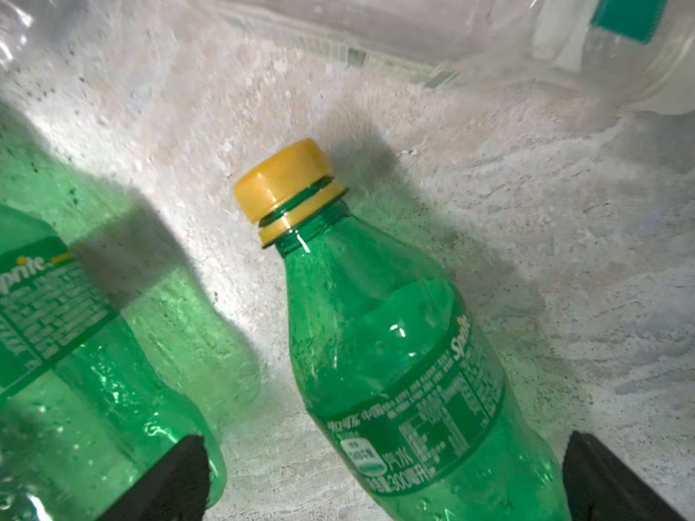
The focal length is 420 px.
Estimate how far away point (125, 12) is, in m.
0.143
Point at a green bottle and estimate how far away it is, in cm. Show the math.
Position in the image: (397, 368)
Endpoints: (325, 433), (484, 338)
Size in the image = √((484 - 325)² + (433 - 338)²) = 185 px
Physical size ≈ 5.4 cm
Distance from the camera = focal length · physical size / size in the image = 420 · 5.4 / 185 = 12.3 cm
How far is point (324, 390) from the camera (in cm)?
11.6
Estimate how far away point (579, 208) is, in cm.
17.1
